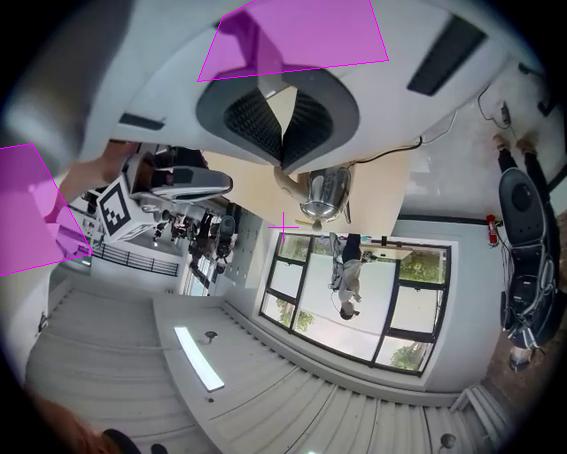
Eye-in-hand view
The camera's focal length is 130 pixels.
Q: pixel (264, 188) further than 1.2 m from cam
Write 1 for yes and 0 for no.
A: 0
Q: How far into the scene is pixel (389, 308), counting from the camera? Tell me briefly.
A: Somewhere near 1.60 m.
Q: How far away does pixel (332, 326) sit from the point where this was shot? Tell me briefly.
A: 2.06 m.
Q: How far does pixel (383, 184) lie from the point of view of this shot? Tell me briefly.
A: Close to 0.39 m.
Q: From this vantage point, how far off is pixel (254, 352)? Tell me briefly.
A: I'd say 1.89 m.
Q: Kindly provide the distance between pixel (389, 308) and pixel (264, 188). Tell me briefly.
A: They're about 2.47 m apart.
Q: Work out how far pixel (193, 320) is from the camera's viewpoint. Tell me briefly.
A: Roughly 2.23 m.
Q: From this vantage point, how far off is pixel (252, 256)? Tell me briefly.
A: Depth: 2.76 m.
